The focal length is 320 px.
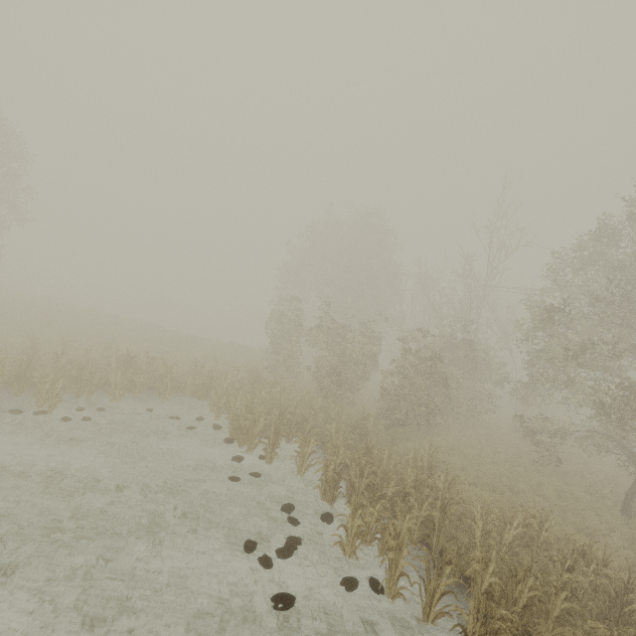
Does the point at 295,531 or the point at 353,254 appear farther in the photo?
the point at 353,254

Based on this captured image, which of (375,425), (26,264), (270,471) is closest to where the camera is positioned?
(270,471)

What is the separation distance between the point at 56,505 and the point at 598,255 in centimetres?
2110

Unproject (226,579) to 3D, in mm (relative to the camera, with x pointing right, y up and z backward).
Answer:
(-2067, -5890, -7152)

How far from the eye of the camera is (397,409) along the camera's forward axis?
1659 centimetres

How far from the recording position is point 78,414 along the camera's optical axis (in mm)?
12273

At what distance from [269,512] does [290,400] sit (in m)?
7.92

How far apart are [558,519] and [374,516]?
320 inches

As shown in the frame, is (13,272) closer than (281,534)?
No

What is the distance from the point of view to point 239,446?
12.5 metres

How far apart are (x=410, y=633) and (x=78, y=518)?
321 inches

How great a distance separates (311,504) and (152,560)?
187 inches

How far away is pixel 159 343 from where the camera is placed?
980 inches

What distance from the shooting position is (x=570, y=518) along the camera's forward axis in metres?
11.6

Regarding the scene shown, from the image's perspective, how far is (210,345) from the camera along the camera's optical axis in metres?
26.8

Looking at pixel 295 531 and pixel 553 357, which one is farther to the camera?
pixel 553 357

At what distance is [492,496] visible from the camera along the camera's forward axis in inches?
484

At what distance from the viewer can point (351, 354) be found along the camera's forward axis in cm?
1864

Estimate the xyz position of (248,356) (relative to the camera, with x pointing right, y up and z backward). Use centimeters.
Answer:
(-551, -305, -2539)

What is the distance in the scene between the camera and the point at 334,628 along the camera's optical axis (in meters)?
6.63

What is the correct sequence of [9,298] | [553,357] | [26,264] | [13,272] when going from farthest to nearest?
[26,264] > [13,272] > [9,298] > [553,357]

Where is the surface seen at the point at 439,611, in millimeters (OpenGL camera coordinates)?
(2597, -6266, -6785)

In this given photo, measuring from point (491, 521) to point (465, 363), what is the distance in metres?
12.4
